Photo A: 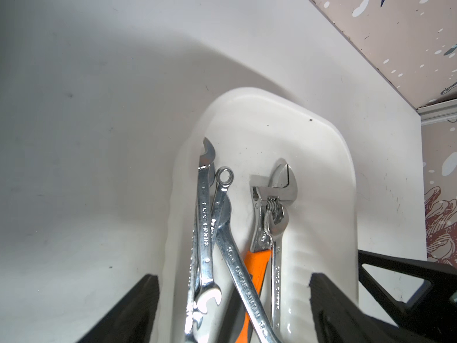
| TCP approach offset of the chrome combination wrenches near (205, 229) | 5.8 centimeters |
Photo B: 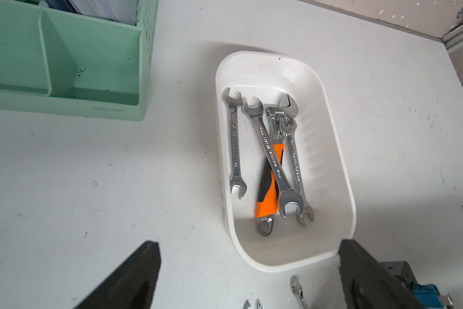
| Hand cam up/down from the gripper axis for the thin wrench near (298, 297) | down |
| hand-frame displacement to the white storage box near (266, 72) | right 2.5 centimeters / up 0.8 centimeters / forward 27.3 centimeters |
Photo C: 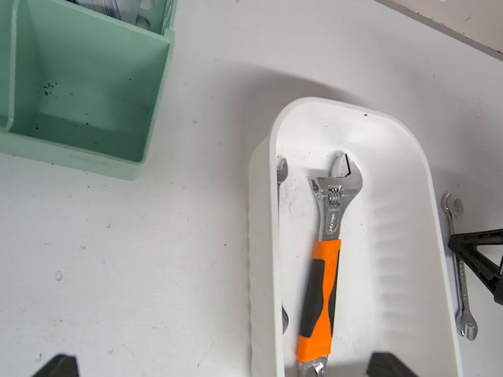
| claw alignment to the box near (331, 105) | right 9.0 centimeters / up 2.1 centimeters |
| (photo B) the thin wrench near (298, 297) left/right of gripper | right |
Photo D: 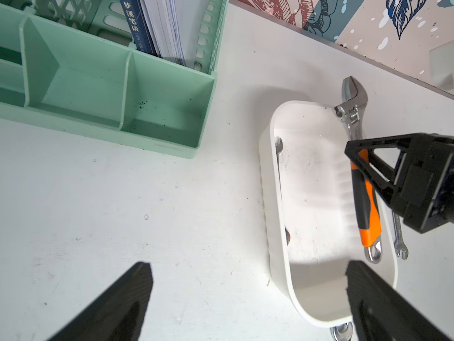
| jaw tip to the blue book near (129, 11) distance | 19.9 centimeters |
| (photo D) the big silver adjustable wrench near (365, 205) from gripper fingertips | 19.0 centimeters |
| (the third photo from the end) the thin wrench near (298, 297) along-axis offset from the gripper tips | 9.2 centimeters |
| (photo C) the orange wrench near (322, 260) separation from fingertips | 21.9 centimeters |
